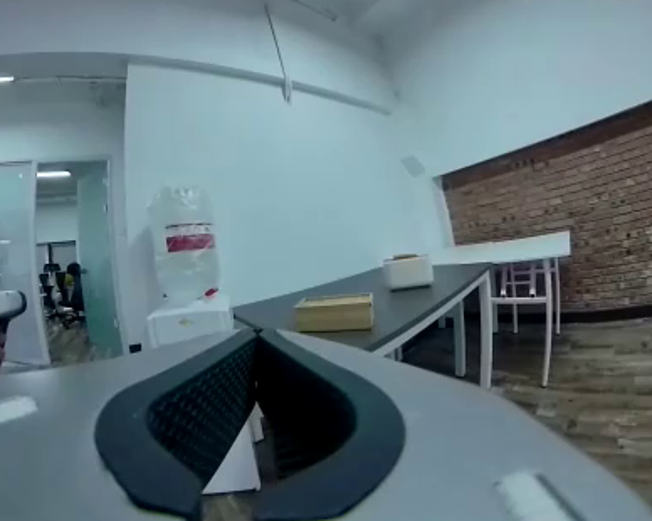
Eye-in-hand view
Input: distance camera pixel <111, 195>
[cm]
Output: 218.2cm
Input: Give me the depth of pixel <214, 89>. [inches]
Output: 44.4in
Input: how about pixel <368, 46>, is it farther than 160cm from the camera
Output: yes
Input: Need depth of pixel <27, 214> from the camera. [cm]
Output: 150.8cm
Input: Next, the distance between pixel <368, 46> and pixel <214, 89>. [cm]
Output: 187.2cm
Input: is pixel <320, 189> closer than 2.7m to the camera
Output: yes
